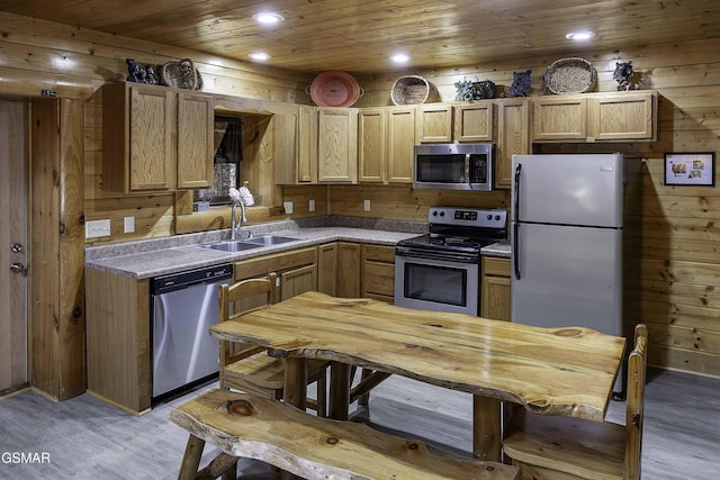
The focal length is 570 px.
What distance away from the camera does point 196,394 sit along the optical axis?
149 inches

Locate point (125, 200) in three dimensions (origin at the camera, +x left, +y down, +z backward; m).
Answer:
(1.66, -0.28, -4.04)

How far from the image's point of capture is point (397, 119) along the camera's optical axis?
16.8 feet

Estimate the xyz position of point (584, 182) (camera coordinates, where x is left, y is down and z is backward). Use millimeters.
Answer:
(-1495, -382, -3799)

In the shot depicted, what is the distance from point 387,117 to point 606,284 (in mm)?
2416

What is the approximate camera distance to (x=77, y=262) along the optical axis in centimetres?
372

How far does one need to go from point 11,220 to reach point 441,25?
3065mm

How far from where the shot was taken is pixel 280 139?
16.6ft

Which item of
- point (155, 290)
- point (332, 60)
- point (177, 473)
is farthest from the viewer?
point (332, 60)

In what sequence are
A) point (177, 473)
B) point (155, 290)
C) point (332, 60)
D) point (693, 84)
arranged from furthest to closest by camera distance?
point (332, 60) > point (693, 84) > point (155, 290) > point (177, 473)

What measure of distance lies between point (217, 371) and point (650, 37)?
3809 mm

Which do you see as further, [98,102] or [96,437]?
[98,102]

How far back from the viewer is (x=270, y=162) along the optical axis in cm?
516

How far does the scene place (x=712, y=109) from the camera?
4059 millimetres

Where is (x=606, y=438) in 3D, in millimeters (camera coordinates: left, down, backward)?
(-934, 753, -2156)

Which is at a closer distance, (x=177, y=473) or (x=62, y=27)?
(x=177, y=473)

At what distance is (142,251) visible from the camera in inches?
162

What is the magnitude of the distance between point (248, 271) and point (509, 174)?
221 centimetres

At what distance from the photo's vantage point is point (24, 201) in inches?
148

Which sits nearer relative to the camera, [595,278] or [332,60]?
[595,278]

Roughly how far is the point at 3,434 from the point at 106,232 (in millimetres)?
1377

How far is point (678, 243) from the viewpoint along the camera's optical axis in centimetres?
427

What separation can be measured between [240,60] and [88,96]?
1455 mm
